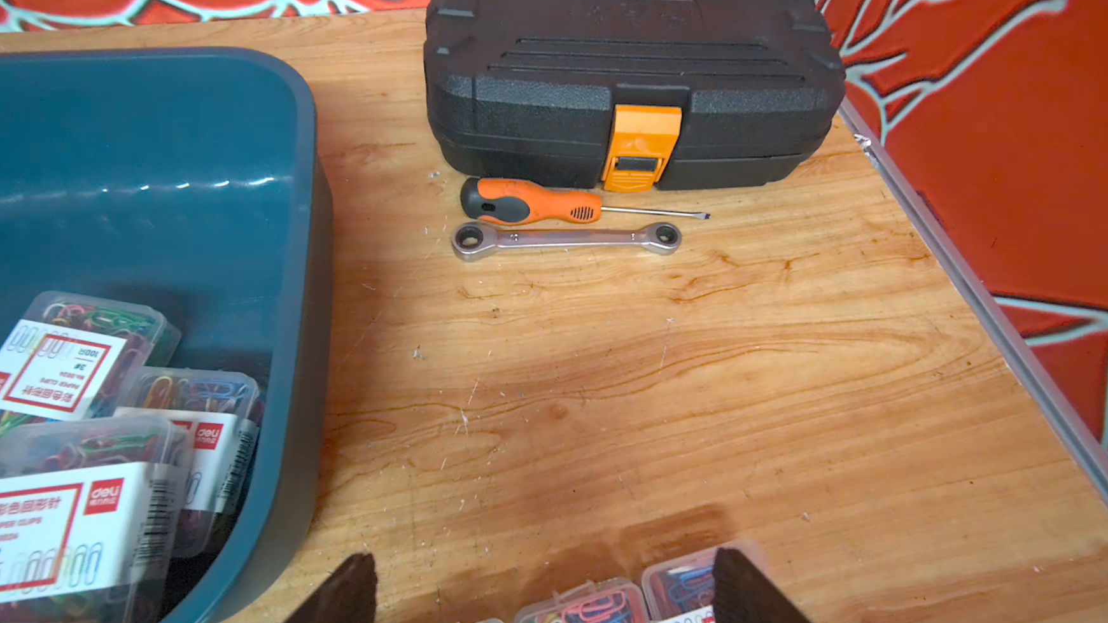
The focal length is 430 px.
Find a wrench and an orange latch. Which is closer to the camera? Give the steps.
Wrench: at (567, 237), depth ≈ 26.1 cm
Orange latch: at (645, 130), depth ≈ 23.4 cm
Depths: 23.4 < 26.1
Answer: orange latch
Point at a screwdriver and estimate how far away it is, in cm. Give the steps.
Pixel: (529, 199)
Edge pixels: (460, 198), (709, 217)
Span in the image = √((709 − 460)² + (217 − 198)²) = 250 px
Real span ≈ 15.8 cm
Depth = focal length × real span / span in the image = 430 × 15.8 / 250 = 27.2 cm
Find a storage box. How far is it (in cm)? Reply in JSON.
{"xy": [147, 158], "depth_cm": 23.6}
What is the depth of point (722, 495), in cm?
20.5
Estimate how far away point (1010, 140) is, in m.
0.302
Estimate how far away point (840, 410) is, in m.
0.227
